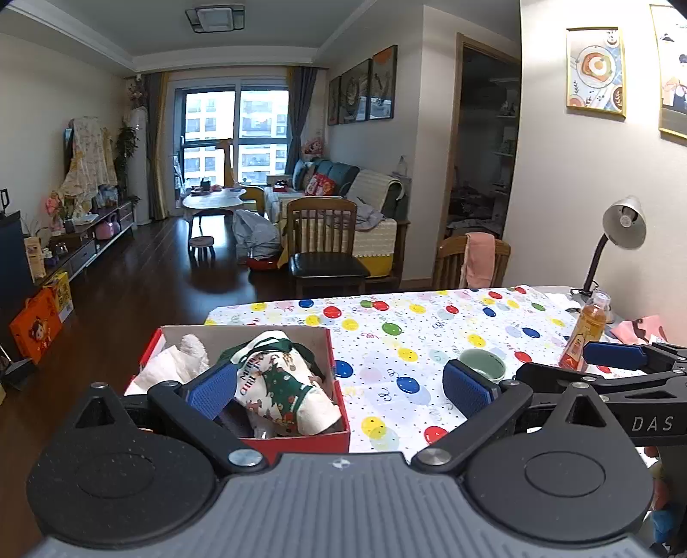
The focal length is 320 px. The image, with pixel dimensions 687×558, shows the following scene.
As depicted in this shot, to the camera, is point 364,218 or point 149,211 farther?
point 149,211

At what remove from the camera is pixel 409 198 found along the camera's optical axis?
7.412ft

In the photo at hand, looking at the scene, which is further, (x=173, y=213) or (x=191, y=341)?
(x=173, y=213)

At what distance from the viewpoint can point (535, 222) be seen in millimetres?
1206

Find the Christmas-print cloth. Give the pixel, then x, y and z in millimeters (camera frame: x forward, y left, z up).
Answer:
(281, 386), at (325, 62, -106)

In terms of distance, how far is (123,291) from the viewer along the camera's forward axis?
2.20m

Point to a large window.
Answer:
(235, 130)

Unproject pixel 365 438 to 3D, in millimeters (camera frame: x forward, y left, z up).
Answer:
(420, -35, -216)

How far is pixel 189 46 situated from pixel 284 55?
1.31m

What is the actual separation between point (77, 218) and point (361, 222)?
2.72 metres

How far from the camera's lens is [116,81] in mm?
2834

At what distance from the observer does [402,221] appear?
2.24 m

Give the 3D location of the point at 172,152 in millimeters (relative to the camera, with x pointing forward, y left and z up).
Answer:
(4086, 2530, 2016)

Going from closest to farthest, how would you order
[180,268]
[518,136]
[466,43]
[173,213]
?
[518,136] → [466,43] → [180,268] → [173,213]

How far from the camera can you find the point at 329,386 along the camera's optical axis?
425 millimetres

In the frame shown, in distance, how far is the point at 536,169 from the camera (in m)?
1.14

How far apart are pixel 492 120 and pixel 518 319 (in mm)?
3466

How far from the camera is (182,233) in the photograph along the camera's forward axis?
3608mm

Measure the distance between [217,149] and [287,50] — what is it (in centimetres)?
175.5
